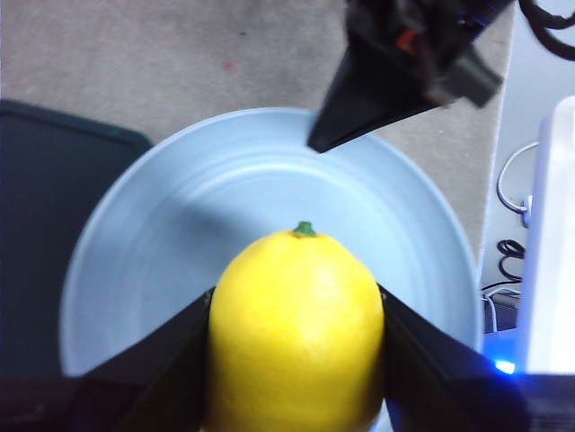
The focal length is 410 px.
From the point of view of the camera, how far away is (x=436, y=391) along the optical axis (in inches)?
3.62

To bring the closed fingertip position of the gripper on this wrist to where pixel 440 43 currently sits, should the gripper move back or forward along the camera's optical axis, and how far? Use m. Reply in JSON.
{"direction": "forward", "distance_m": 0.025}

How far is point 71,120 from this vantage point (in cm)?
35.8

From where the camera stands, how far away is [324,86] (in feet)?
1.237

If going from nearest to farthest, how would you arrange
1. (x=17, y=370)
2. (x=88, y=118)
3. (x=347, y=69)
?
(x=347, y=69) < (x=17, y=370) < (x=88, y=118)

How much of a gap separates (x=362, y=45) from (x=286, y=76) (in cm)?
19.4

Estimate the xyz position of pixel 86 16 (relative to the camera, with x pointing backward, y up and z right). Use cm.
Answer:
(-39.5, 19.3, -20.0)

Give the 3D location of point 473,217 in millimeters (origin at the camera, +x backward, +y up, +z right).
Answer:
(-343, -1, 150)

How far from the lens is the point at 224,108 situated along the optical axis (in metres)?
0.369

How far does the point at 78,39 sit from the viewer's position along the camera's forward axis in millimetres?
387

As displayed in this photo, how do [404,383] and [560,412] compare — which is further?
[404,383]

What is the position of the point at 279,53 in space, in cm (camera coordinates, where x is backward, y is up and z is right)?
(-38.7, 15.4, -1.4)

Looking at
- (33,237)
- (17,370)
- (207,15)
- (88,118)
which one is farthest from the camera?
(207,15)

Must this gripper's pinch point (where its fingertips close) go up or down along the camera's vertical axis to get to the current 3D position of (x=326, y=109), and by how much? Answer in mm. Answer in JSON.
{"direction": "up", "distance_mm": 89}

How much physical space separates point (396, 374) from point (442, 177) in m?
0.272

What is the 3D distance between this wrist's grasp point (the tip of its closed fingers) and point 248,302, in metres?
0.024

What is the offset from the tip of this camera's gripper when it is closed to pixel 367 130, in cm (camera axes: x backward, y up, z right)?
(-10.0, 7.6, 4.2)

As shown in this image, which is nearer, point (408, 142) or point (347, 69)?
point (347, 69)

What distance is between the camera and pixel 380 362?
11.7 cm

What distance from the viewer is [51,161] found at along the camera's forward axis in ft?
1.150

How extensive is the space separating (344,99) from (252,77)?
0.180m

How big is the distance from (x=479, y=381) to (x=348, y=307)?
0.039m

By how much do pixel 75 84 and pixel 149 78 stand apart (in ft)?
0.220

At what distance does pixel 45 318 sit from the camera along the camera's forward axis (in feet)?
1.035

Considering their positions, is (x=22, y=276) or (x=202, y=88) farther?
(x=202, y=88)

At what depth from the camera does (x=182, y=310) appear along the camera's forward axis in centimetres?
11.6

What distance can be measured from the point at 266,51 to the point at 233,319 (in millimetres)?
330
